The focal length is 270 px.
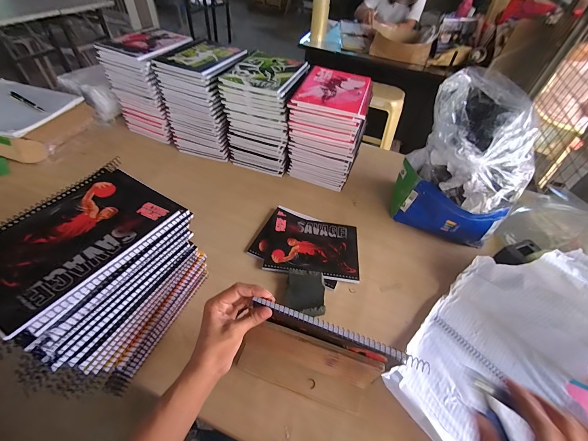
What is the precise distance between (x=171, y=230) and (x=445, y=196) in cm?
52.6

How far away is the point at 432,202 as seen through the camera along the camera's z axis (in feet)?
1.948

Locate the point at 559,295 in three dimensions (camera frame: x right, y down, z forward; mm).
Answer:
(451, 128, 461)

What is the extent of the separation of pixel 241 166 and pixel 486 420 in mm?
726

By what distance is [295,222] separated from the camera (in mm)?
638

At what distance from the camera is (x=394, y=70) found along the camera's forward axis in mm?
2077

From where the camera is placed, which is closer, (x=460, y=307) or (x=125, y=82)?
(x=460, y=307)

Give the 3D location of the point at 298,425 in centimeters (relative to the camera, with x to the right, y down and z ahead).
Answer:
(0.7, 29.4, 38.7)

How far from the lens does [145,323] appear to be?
1.250 feet

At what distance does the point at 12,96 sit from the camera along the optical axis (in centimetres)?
78.4

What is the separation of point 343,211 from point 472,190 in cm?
28.3

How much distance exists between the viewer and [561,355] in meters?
0.466

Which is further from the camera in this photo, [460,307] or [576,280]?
[460,307]

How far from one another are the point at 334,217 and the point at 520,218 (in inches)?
21.57

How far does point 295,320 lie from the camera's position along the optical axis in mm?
369

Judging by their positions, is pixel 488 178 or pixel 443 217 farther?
pixel 443 217

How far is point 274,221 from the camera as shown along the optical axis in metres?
0.631

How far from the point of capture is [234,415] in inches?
15.66

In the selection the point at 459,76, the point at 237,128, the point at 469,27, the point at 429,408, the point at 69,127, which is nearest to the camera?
the point at 429,408

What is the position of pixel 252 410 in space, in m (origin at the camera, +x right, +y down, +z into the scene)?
(-0.062, 0.281, 0.402)

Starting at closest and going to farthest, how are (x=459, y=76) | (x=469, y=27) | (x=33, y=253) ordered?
1. (x=33, y=253)
2. (x=459, y=76)
3. (x=469, y=27)

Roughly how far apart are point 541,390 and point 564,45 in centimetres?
175.7

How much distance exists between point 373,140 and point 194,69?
172.5 cm
